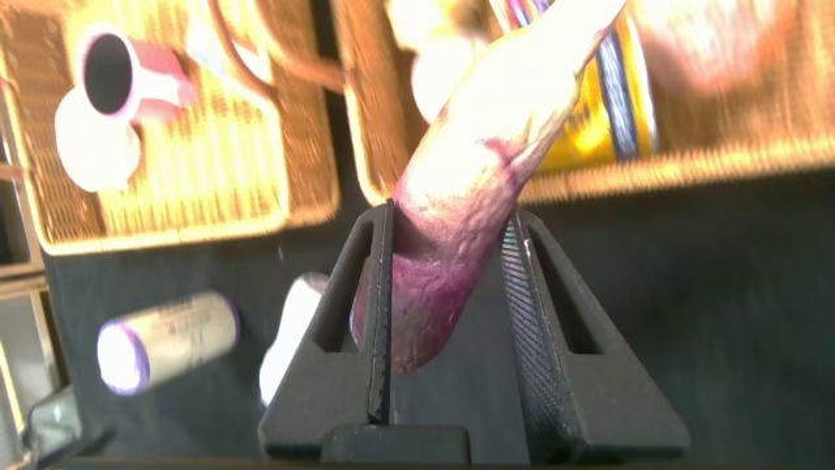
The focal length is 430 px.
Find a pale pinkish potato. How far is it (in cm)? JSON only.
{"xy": [497, 125], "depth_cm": 10.3}
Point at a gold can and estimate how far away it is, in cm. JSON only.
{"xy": [616, 86], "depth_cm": 18.8}
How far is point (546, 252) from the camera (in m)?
0.11
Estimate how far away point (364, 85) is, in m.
0.29
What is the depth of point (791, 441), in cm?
25.9
